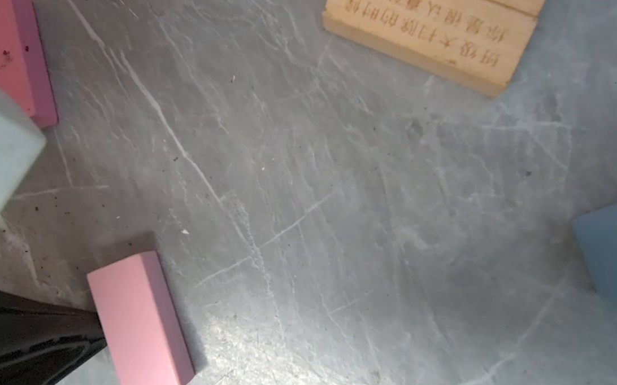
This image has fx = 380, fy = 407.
> please estimate depth for the darker pink bar near [8, 50]
(in millimetres) No need to be exact. Reply in plain English.
From where the picture was taken, the darker pink bar near [8, 50] is about 178 mm away.
> how about the pale pink wooden bar near [140, 328], is it farther than 100 mm from the camera
yes
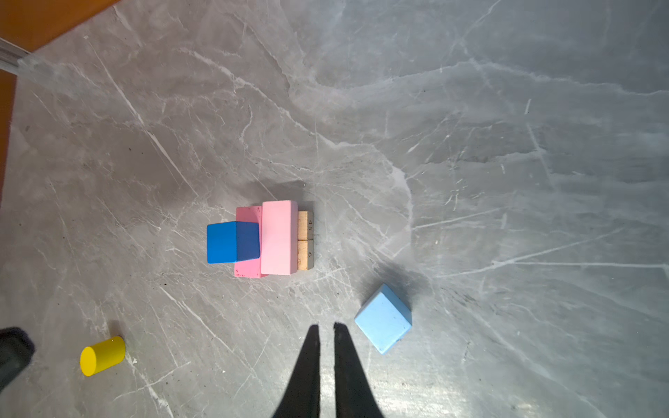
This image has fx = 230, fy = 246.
> please estimate depth for the surface at [166, 99]
(in millimetres) No need to be exact. Reply in plain English.
From where the picture was taken, the surface at [166, 99] is about 319 mm away.
> how about the surface at [69, 336], is it farther than 200 mm from the camera
yes
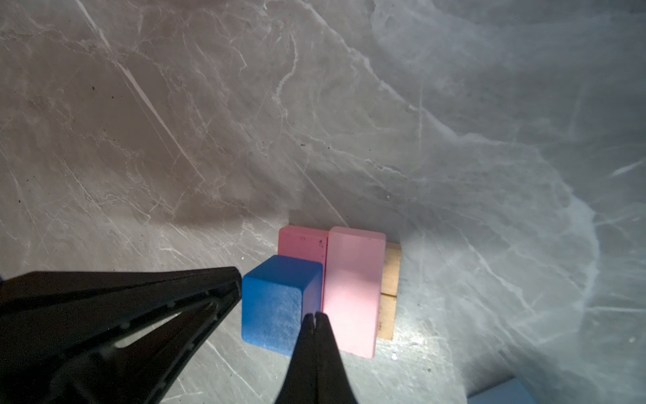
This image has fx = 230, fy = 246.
> please estimate depth for the surface at [222, 360]
(in millimetres) No need to be exact. Reply in plain English.
From where the picture was taken, the surface at [222, 360] is about 188 mm away.
> how about the surface at [193, 65], is it farther than 300 mm from the camera
no
